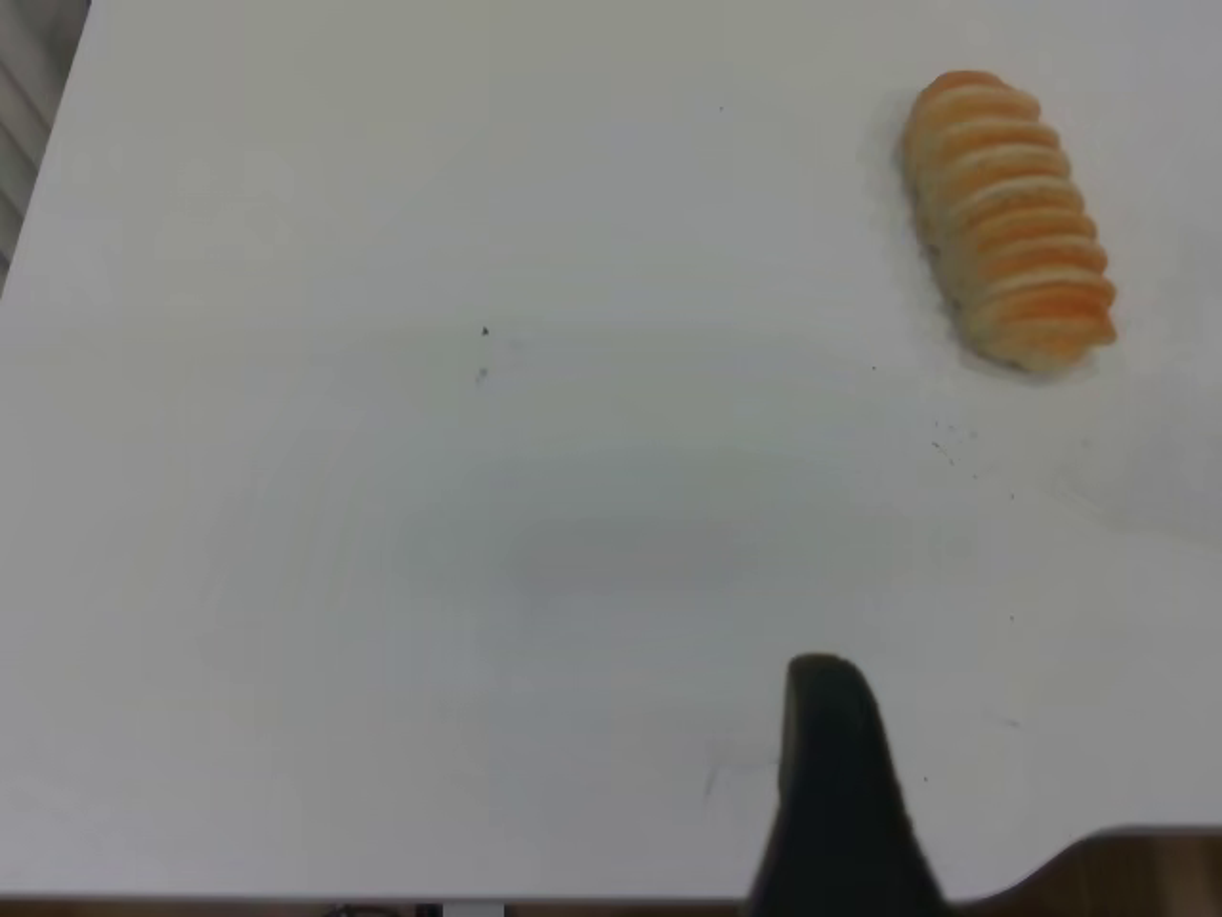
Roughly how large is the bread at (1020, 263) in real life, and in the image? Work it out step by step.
True size: about 13.2 cm
Edges: (943, 75), (1064, 368)
Size in the image = sqrt((1064 - 943)^2 + (368 - 75)^2) = 317 px
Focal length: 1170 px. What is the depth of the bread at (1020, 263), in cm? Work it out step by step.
Distance = focal length * true size / size in the image = 1170 * 13.2 / 317 = 48.7 cm
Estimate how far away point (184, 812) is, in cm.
38.0
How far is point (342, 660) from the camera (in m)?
0.41
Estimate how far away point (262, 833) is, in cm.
37.5
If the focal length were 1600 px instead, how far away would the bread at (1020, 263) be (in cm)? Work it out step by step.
Distance = focal length * true size / size in the image = 1600 * 13.2 / 317 = 66.6 cm
